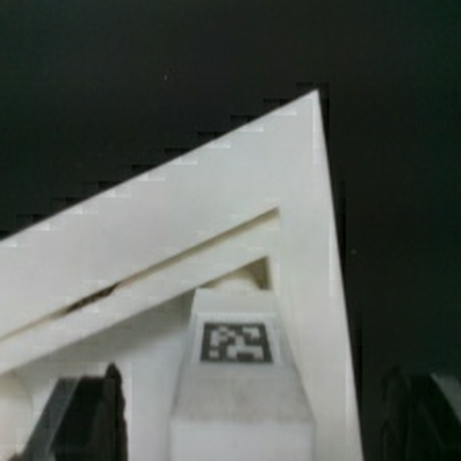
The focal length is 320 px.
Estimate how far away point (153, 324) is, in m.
0.154
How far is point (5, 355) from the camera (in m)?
0.129
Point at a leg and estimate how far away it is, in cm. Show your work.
Position in the image: (239, 371)
Edges: (180, 374), (297, 374)
Apparent size = 297 - 180 = 117 px
Physical size ≈ 2.9 cm
Distance from the camera = focal length · physical size / apparent size = 320 · 2.9 / 117 = 7.9 cm
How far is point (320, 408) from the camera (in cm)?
13.1
